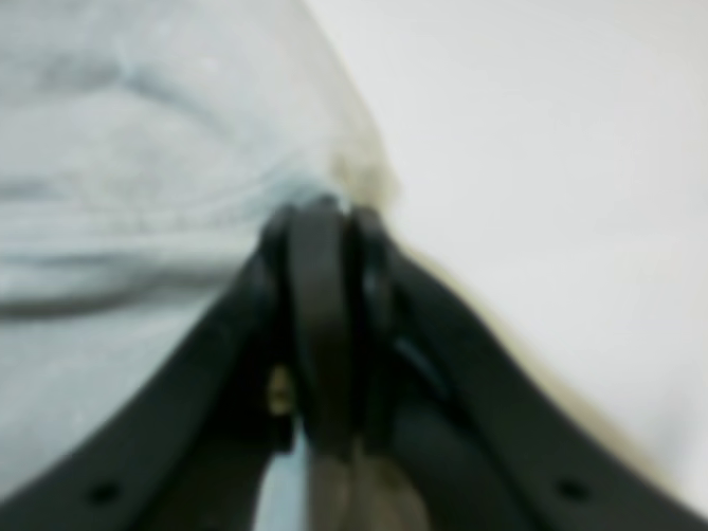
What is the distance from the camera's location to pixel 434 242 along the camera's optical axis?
0.12 m

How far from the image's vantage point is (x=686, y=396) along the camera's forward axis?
0.365 feet

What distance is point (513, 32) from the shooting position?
0.12 m

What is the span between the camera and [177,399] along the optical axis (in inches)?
2.83

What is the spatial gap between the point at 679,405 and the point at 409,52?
9.0 centimetres

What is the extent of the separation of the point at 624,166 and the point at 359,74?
0.190 feet

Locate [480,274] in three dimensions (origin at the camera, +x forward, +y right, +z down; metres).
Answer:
(0.119, 0.026, 0.002)

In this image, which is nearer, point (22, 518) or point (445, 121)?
point (22, 518)

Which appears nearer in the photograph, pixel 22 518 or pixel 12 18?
pixel 22 518

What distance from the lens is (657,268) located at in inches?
4.52

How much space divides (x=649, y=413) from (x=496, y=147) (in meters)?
0.06

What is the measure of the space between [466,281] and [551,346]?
0.02 meters

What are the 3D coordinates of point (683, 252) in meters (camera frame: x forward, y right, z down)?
(0.115, 0.064, -0.002)

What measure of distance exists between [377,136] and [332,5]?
0.03 metres

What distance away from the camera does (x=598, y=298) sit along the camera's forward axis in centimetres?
11.5

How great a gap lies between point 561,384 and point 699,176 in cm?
4.9

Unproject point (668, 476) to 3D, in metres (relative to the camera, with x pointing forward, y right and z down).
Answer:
(0.110, 0.060, 0.041)

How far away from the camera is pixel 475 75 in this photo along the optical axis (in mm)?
124

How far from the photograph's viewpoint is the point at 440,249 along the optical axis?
0.12 metres

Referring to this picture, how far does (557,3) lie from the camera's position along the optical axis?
4.90 inches
